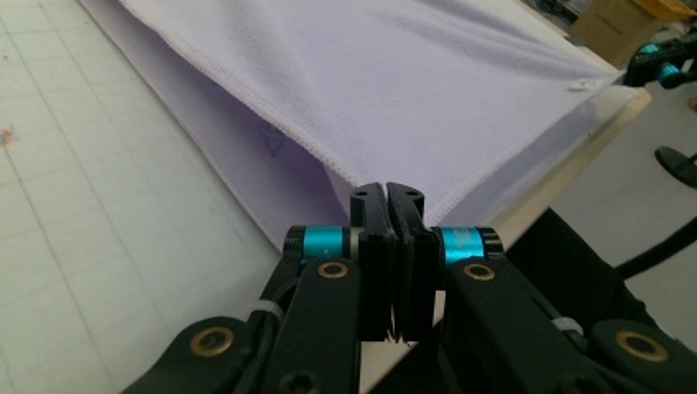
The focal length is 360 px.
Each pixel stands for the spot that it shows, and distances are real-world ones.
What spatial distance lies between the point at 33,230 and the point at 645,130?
280.1 cm

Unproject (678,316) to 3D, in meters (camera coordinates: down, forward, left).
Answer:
(0.430, 1.280, -1.188)

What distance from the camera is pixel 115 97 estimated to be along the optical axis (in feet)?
0.580

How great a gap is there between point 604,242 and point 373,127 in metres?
1.490

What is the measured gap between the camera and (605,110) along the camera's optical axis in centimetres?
36.6

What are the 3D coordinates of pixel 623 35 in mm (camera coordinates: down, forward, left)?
(-1115, 2434, -1892)

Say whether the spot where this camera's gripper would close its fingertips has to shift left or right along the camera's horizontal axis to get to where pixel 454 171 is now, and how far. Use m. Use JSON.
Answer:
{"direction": "right", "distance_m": 0.051}

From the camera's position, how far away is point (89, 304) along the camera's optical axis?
0.121m

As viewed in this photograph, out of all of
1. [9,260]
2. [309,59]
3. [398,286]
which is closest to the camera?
[398,286]

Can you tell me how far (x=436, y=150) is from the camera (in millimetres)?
220

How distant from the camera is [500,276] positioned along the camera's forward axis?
70mm

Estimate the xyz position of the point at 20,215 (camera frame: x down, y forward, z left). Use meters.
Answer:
(0.007, 0.130, 0.121)

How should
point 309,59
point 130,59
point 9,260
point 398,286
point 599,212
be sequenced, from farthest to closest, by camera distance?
point 599,212
point 309,59
point 130,59
point 9,260
point 398,286

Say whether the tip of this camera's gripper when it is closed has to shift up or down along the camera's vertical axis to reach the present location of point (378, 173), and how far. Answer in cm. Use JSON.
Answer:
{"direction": "up", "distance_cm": 2.0}

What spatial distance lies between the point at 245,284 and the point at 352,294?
0.296ft

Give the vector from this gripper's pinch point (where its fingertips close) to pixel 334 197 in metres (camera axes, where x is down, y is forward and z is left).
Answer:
(-0.007, 0.069, 0.017)

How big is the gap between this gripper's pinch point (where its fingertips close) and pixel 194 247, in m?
0.079

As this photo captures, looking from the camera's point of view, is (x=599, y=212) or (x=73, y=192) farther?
(x=599, y=212)

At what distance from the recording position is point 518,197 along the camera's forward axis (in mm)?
231

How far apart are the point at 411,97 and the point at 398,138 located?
0.051 m

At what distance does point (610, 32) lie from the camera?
2483 mm

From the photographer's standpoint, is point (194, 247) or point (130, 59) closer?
point (194, 247)

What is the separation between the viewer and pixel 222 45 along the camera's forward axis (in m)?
0.211

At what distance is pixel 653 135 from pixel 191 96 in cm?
274.0

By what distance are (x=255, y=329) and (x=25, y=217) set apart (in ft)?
0.410

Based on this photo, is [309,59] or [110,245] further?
[309,59]

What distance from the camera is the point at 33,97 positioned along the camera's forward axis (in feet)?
0.531
